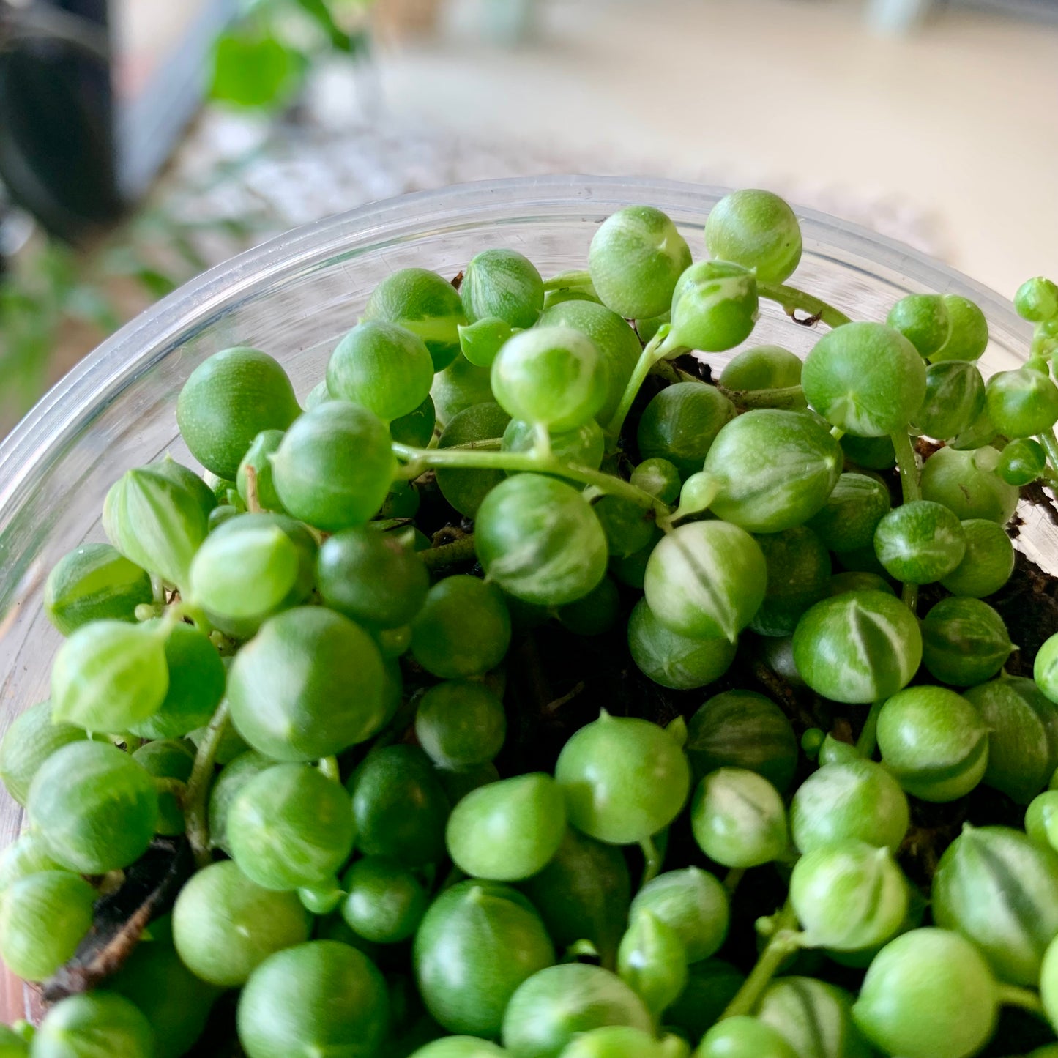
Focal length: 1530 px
Prompt: what is distance of the green bead-like leaf at pixel column 154, row 523 to the camera
(Unit: meters) No need to be exact.
Response: about 0.11 m

Prompt: Depth to the thin green stem at pixel column 528, row 463, please. (Unit: meters) No need to be exact.
Response: about 0.10 m

Prompt: Kindly provide the distance between the green bead-like leaf at pixel column 154, row 523 and the thin green stem at pixel column 528, row 463. (Unit: meters) No need to be exact.
Response: about 0.03 m

Prompt: Tell me if the spot at pixel column 1037, row 599 is beyond 0.2 m from the camera.
Response: no

Prompt: Please verify whether the lens is less than 0.07 m from the spot at pixel column 332, row 728.
Response: no

Prompt: Please identify which of the spot at pixel column 52, row 530 and the spot at pixel column 537, row 673 is nearest the camera.
Response: the spot at pixel column 537, row 673

